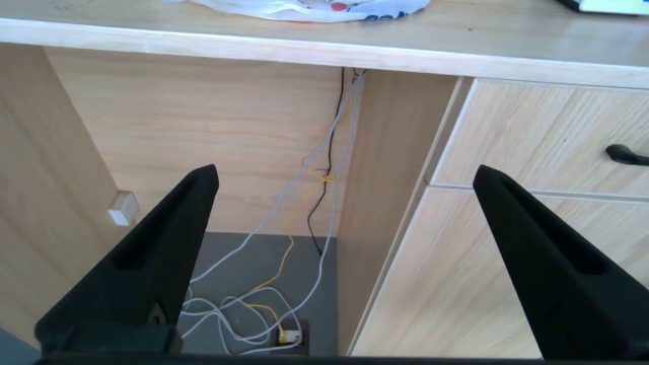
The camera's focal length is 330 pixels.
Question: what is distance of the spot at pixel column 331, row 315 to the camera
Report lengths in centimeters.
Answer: Around 109.4 cm.

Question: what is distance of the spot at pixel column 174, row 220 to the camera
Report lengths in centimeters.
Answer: Around 9.4 cm.

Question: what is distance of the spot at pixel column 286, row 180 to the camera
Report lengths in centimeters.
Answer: Around 106.4 cm.

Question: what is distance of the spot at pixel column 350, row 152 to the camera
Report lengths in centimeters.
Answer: Around 96.0 cm.

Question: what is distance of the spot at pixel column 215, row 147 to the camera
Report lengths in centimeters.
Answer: Around 97.6 cm.

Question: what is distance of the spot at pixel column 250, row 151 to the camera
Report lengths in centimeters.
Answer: Around 98.5 cm.

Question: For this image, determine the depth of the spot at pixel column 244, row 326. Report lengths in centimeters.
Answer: The depth is 105.7 cm.

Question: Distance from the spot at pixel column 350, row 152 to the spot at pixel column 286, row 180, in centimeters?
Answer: 23.1 cm

